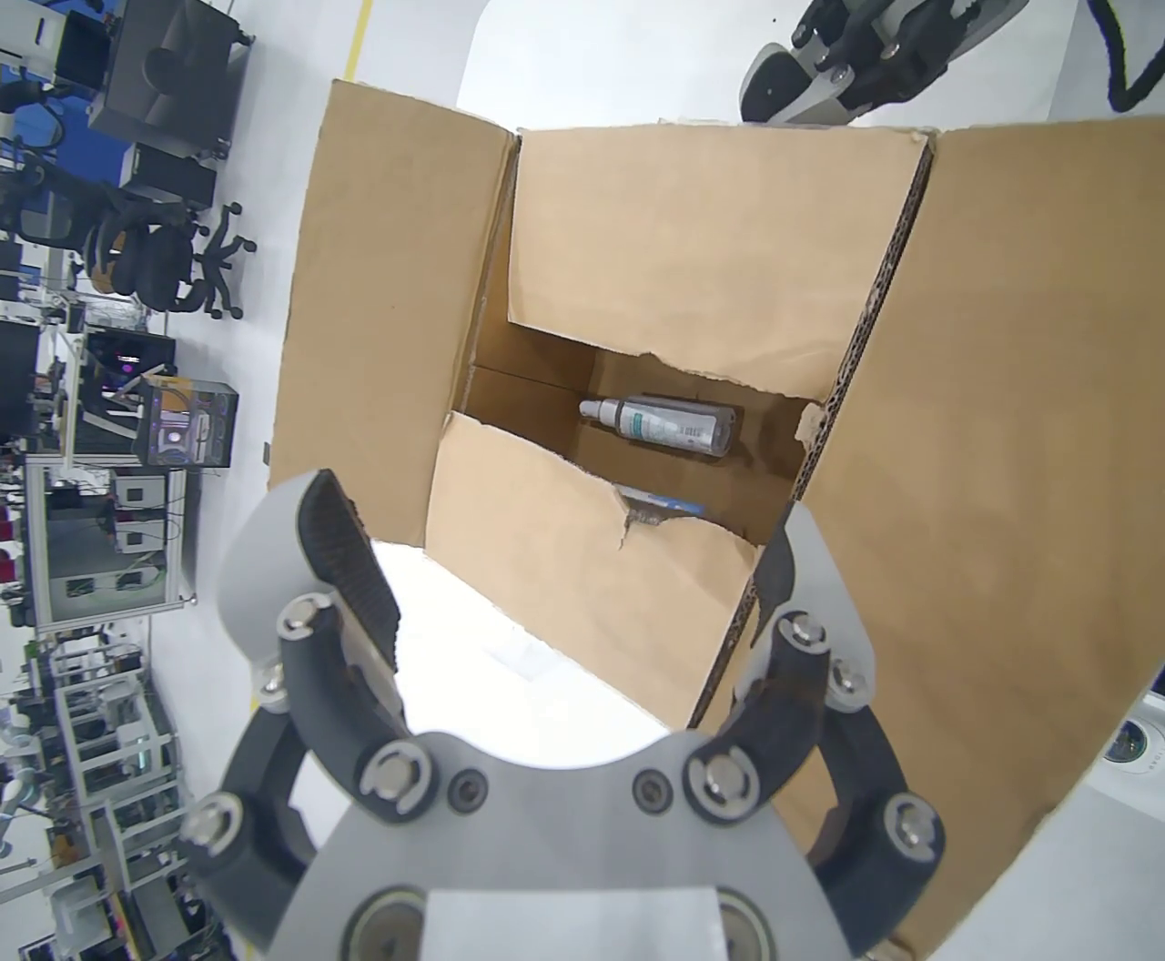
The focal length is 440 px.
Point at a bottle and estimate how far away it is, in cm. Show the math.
Location: (685, 425)
Edges: (651, 442), (660, 397)
Size in pixels = √((660 − 651)² + (442 − 397)²) = 46 px
Actual size ≈ 3.8 cm
Depth = focal length × actual size / size in pixels = 440 × 3.8 / 46 = 36.3 cm
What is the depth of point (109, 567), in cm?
263.3
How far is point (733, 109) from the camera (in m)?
0.353
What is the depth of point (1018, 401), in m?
0.147
